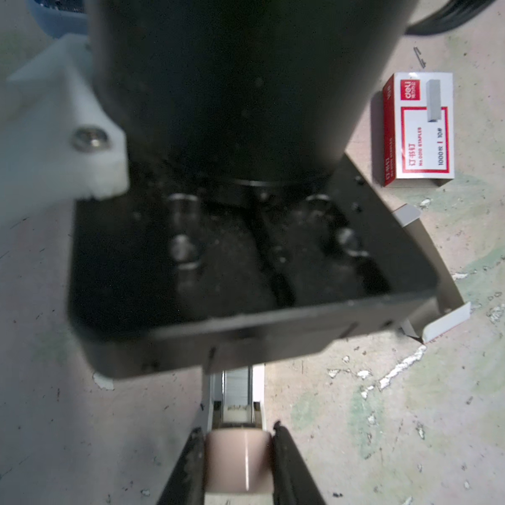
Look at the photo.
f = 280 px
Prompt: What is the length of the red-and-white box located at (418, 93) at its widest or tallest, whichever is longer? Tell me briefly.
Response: Around 0.051 m, longest side.

